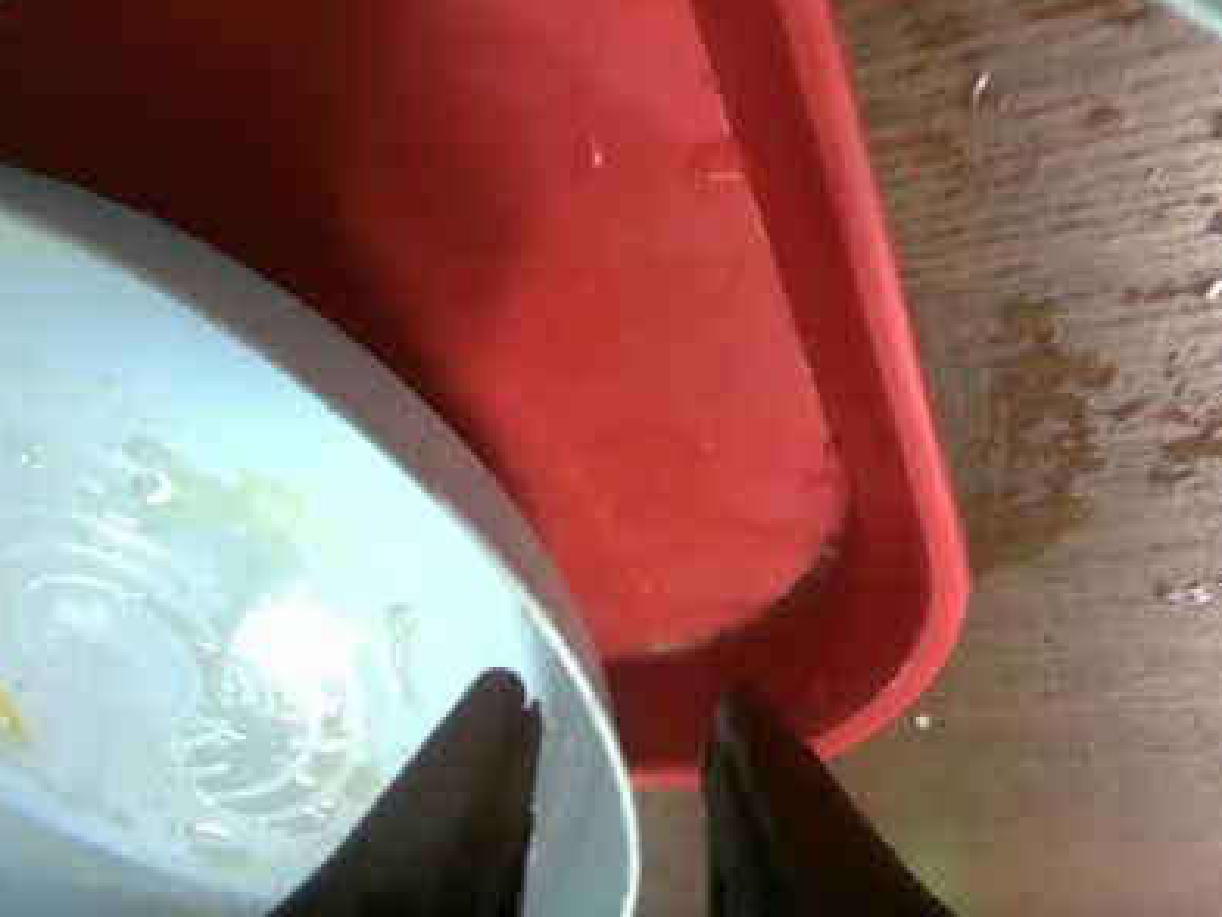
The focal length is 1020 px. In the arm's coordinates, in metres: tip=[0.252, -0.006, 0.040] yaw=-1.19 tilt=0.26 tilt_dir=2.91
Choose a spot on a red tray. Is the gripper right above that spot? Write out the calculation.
Red tray: at (409, 32)
Where the gripper would land: (667, 408)
Error right in the picture ≈ -0.030 m
Error up in the picture ≈ 0.047 m
Picture right, in the arm's axes = (cos(yaw), sin(yaw)) = (cos(-1.19), sin(-1.19)) = (0.372, -0.928)
Picture up, in the arm's axes = (-sin(yaw), cos(yaw)) = (0.928, 0.372)
Move = error right · picture right + error up · picture up = -0.030 · (0.372, -0.928) + 0.047 · (0.928, 0.372) = (0.032, 0.045) m
Goal = tip + move = (0.252, -0.006) + (0.032, 0.045) = (0.284, 0.039) m
Length of the move = √(0.032² + 0.045²) = 0.055 m
Lined up (within 0.02 m)? 0.055 ≥ 0.02, so no
